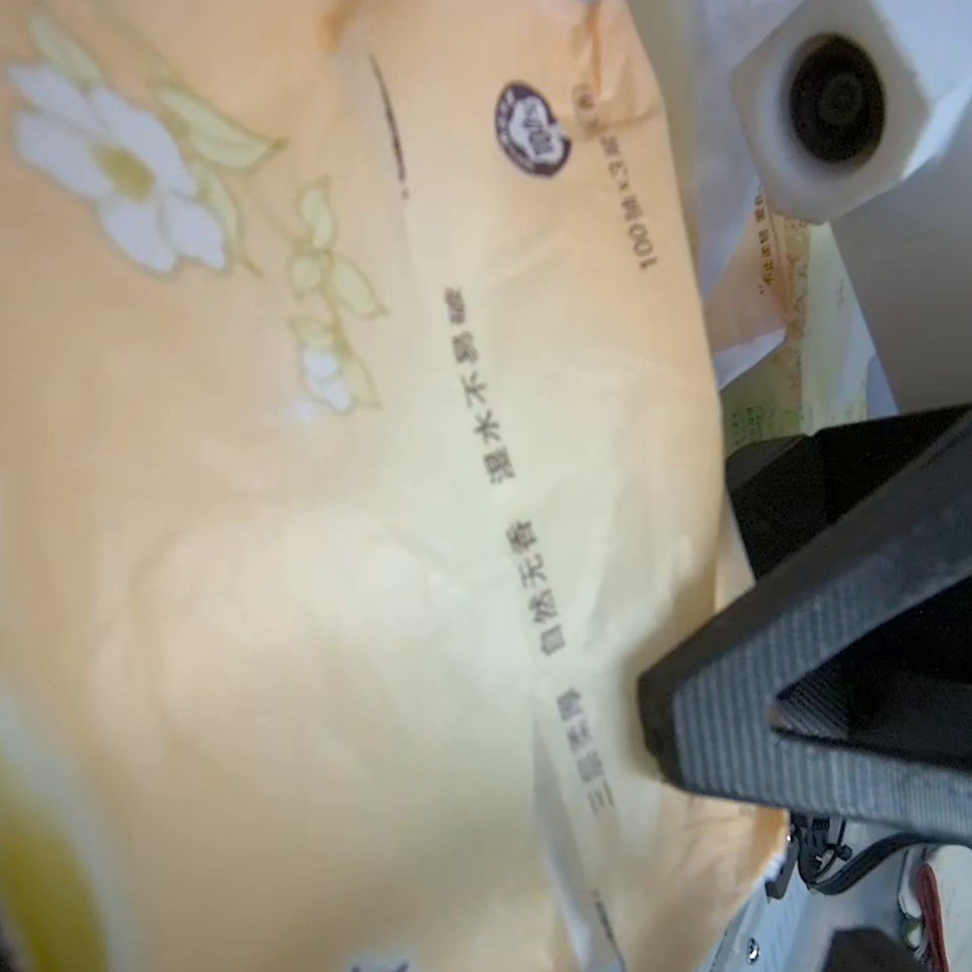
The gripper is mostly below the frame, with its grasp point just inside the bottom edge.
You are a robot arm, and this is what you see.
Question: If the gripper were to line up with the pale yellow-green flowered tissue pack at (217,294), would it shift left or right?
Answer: Easy: left.

